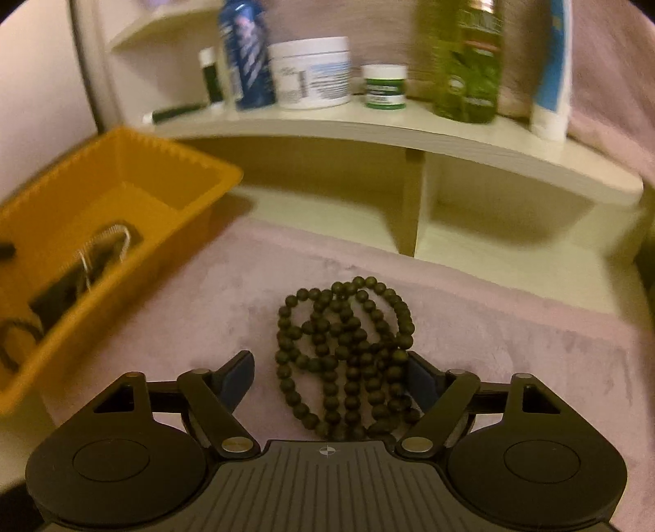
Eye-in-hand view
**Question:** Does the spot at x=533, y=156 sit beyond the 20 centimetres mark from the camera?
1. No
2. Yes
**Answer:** 1. No

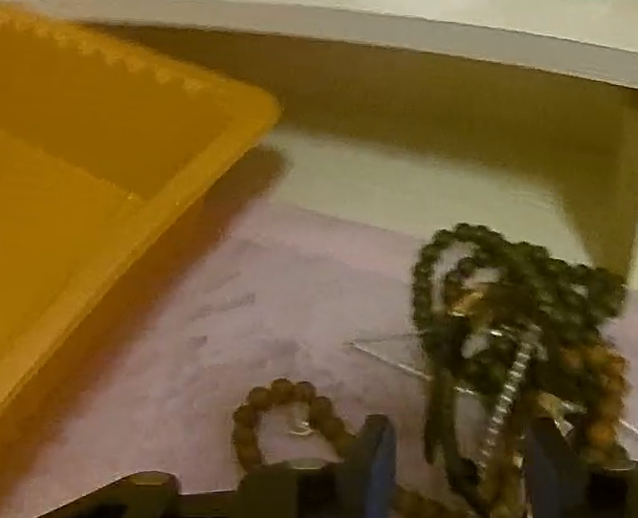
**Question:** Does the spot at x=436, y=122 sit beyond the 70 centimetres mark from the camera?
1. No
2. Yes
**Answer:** 1. No

